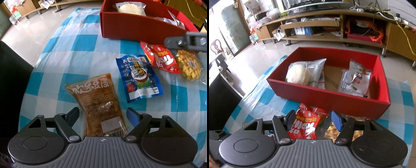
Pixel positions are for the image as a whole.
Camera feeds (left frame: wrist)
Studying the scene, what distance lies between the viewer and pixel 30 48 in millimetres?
623

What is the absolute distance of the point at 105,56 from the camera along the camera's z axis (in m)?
0.192

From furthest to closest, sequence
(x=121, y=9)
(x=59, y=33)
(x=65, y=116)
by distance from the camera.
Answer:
1. (x=59, y=33)
2. (x=121, y=9)
3. (x=65, y=116)

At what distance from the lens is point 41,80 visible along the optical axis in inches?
7.36

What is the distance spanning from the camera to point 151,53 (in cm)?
15.8

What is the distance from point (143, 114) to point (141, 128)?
1.24 inches

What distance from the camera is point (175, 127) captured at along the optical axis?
0.062 metres

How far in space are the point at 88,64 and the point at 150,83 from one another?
12.2cm

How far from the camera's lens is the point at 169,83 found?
6.55 inches

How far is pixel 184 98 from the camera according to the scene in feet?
0.507

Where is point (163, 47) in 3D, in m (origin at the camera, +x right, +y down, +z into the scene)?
(0.134, -0.090, 0.174)

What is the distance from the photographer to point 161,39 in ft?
0.572

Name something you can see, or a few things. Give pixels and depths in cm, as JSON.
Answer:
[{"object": "blue-and-white checked cloth", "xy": [72, 54], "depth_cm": 19.9}, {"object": "red snack pack", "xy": [160, 58], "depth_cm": 16.2}, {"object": "tiled floor", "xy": [28, 33], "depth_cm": 72.3}, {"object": "blue snack pack", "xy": [139, 77], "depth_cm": 15.6}, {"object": "brown sauce-coloured snack pack", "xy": [99, 103], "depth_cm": 14.3}]

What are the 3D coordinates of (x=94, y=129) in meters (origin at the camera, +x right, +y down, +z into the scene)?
(-0.013, 0.061, 0.130)

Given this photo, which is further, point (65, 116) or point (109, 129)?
point (109, 129)

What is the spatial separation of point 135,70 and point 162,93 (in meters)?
0.064

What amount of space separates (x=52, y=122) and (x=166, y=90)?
7.70 inches

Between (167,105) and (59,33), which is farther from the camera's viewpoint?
(59,33)
